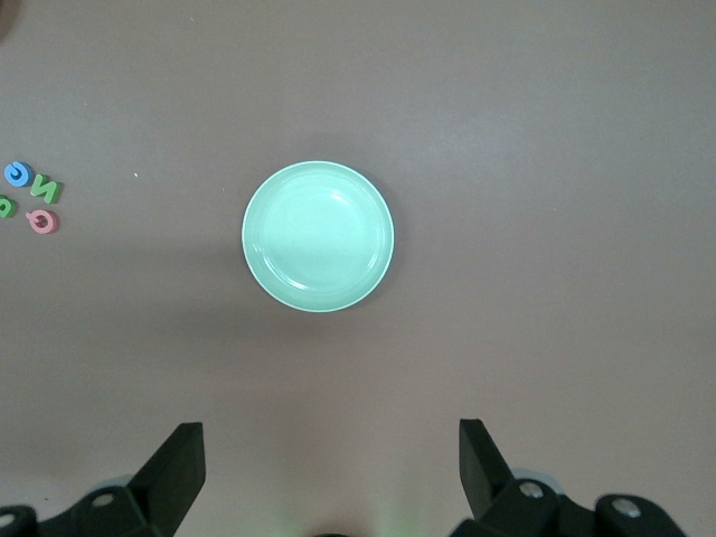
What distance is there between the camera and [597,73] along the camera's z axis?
54.1 centimetres

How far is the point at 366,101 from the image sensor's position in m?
0.56

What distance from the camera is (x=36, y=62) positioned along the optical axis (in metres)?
0.56

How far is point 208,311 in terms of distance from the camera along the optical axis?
613 mm

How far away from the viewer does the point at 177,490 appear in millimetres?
126

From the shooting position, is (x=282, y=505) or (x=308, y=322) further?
(x=282, y=505)

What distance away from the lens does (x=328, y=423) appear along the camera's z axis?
639mm

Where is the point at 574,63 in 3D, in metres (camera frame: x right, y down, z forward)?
(0.269, -0.261, 0.540)

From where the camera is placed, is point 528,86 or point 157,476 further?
point 528,86

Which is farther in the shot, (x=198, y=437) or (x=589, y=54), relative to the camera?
(x=589, y=54)

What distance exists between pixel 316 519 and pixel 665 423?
1.769ft

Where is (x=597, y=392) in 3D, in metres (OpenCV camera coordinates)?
(0.340, 0.175, 0.616)

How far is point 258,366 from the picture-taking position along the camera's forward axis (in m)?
0.63

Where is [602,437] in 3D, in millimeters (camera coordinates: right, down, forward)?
(354, 246, 629)

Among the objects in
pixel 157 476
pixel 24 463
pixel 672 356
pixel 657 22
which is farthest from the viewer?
pixel 24 463

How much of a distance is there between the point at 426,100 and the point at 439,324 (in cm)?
30.1

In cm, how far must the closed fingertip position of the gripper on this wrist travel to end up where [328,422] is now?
50.4

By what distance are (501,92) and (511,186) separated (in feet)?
0.39

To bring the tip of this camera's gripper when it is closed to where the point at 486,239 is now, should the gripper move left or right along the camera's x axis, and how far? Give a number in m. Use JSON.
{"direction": "right", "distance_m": 0.180}

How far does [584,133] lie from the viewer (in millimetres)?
554

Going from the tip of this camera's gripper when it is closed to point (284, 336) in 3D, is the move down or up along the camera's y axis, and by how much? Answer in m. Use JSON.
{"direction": "down", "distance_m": 0.034}

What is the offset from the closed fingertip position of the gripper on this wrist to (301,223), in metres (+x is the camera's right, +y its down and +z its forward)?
(-0.069, -0.123, 0.419)

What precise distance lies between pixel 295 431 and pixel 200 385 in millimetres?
156

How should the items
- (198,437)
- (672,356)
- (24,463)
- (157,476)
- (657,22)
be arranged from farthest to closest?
(24,463)
(672,356)
(657,22)
(198,437)
(157,476)

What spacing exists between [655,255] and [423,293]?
0.32 metres

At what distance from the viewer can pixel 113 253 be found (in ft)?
1.98

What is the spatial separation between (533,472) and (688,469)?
0.742 ft
